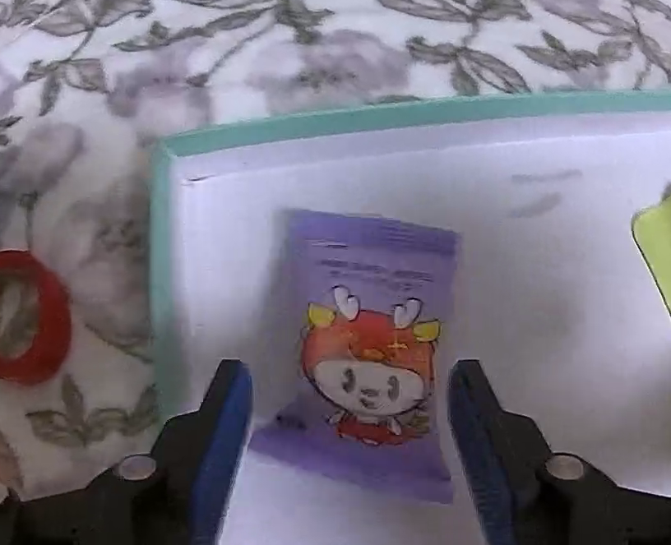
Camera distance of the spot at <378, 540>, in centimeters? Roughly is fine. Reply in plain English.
The spot at <378, 540> appears at a camera distance of 16cm.
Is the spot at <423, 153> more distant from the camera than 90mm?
Yes
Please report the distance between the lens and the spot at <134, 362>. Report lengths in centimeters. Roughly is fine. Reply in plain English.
The spot at <134, 362> has a depth from the camera of 18cm.
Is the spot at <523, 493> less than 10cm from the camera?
Yes
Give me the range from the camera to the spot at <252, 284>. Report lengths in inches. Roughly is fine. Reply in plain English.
The spot at <252, 284> sits 8in from the camera.
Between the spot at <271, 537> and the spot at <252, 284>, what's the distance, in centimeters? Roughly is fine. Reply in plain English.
In the real scene, the spot at <271, 537> and the spot at <252, 284> are separated by 9cm, point to point.
